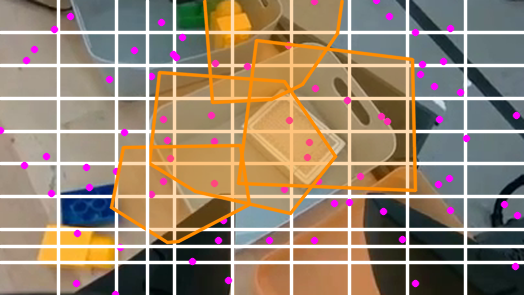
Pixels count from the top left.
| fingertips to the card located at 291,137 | 322 mm |
